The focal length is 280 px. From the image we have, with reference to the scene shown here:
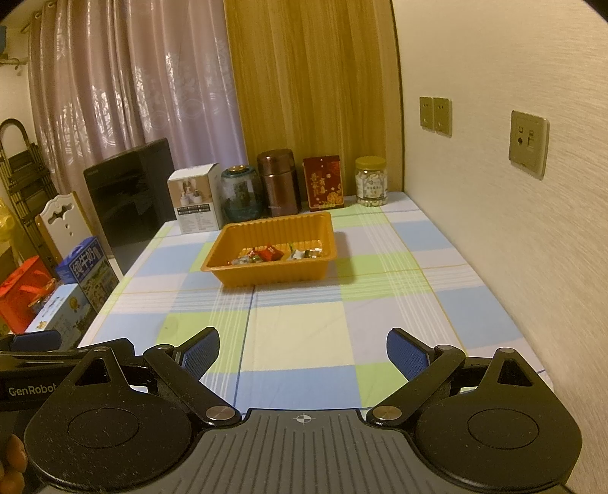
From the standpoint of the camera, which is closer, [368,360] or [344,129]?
[368,360]

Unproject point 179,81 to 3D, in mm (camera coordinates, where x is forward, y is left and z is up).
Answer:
(1345, 755, 1099)

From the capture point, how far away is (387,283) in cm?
53.8

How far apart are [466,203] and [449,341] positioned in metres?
0.31

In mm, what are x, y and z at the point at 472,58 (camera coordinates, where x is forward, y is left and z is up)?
(357, -314, 382)

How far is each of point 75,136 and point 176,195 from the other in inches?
62.49

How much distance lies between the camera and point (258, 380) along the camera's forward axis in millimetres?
389

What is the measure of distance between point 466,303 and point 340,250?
1.021ft

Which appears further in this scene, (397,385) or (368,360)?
(368,360)

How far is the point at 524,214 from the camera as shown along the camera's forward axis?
1.139 ft

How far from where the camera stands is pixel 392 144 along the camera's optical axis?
83.6 cm

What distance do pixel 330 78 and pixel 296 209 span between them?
42.3 centimetres

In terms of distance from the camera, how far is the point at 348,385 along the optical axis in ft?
1.19

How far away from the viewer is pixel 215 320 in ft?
1.67

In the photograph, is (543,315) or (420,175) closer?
(543,315)

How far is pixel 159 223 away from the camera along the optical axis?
1.02m

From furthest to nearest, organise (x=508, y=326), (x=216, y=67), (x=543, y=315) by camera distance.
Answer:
1. (x=216, y=67)
2. (x=508, y=326)
3. (x=543, y=315)

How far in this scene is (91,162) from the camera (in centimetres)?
151.1

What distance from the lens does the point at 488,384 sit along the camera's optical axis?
0.197 feet

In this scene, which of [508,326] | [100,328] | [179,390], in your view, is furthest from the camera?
[100,328]

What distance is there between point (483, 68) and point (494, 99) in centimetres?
6.4

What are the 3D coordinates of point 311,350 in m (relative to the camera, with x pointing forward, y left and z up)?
(0.426, -0.011, -0.134)

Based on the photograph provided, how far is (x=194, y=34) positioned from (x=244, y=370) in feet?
5.84
